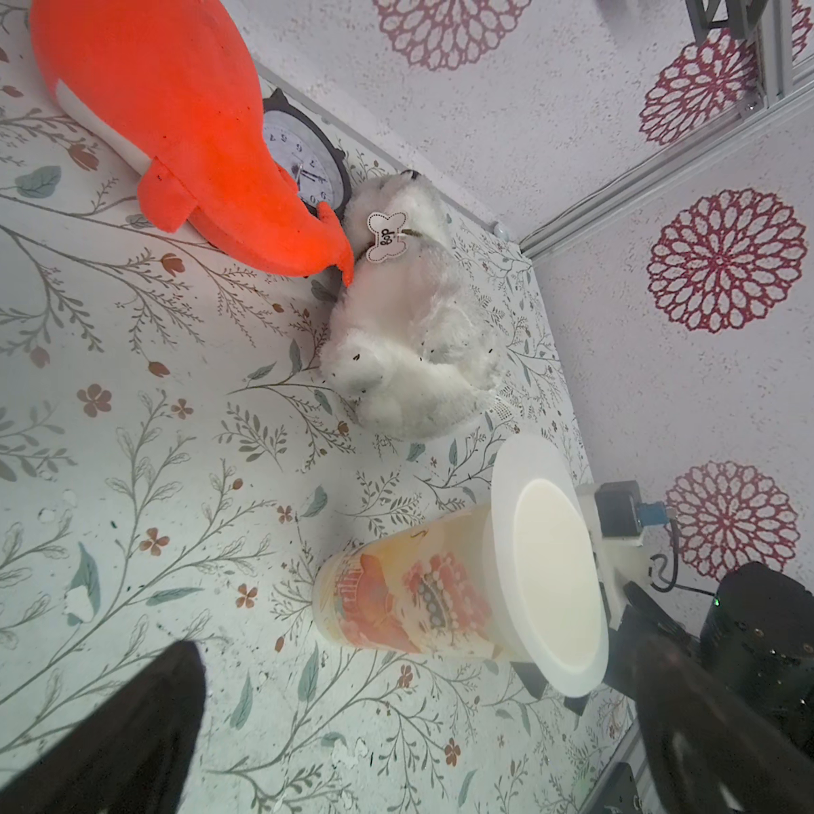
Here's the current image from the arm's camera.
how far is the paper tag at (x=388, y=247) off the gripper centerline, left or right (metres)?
0.034 left
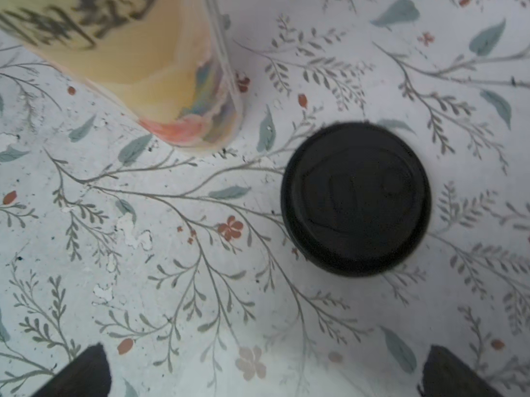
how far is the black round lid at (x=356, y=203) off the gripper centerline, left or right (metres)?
0.049 right
